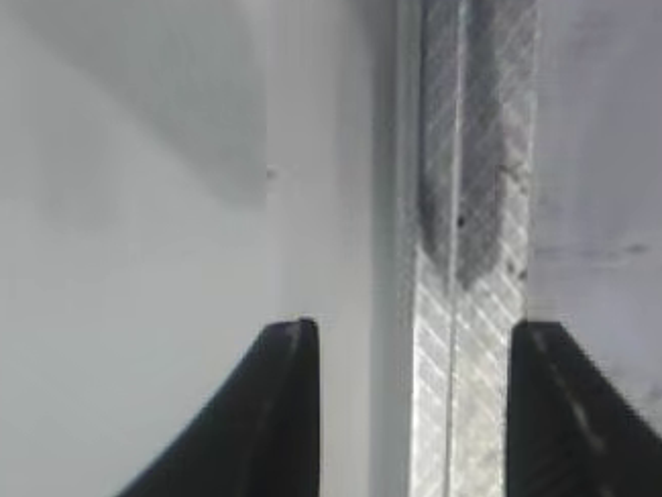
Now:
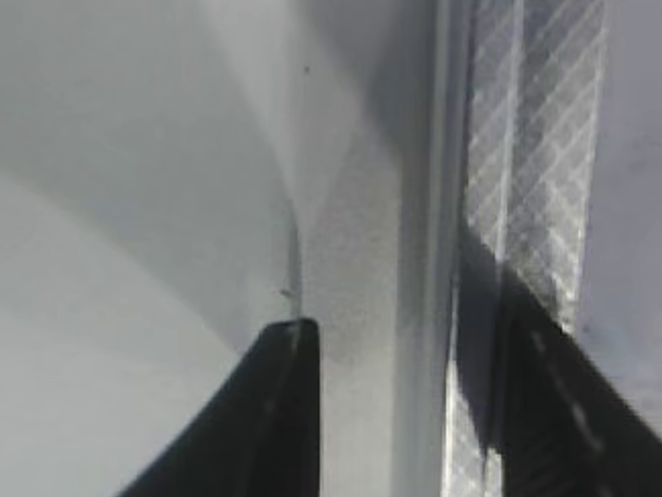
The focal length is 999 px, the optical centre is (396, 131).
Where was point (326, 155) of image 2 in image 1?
[303, 38]
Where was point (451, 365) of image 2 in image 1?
[423, 238]
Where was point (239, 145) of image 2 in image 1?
[223, 27]
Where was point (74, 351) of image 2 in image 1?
[79, 220]
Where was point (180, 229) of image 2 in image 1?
[172, 106]
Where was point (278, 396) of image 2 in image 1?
on the gripper
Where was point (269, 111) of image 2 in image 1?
out of view
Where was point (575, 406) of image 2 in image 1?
on the gripper
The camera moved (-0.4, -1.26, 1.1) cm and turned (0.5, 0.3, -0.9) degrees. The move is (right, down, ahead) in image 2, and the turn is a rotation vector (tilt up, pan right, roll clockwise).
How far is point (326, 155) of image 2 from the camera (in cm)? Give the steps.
Match in image 1: (303, 38)
Lens distortion: small
Corrected for the turn = (303, 38) rotated by (-0.5, -0.3, 0.9) degrees = (299, 45)
Disparity in y = 45 - 155 = -110 px
Pixels from centre = 45 - 131 = -86 px
Depth = (focal length · move down - pixels from centre · move ahead) / disparity = (999 · (-1.26) - (-86) · 1.1) / (-110) = (-1258.74 - (-94.6)) / (-110) = -1164.14 / (-110) = 10.6 cm
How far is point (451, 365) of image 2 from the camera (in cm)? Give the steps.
Match in image 1: (423, 238)
Lens distortion: small
Corrected for the turn = (423, 238) rotated by (-0.5, -0.3, 0.9) degrees = (416, 247)
Disparity in y = 247 - 365 = -118 px
Pixels from centre = 247 - 131 = 116 px
Depth = (focal length · move down - pixels from centre · move ahead) / disparity = (999 · (-1.26) - 116 · 1.1) / (-118) = (-1258.74 - 127.6) / (-118) = -1386.34 / (-118) = 11.7 cm
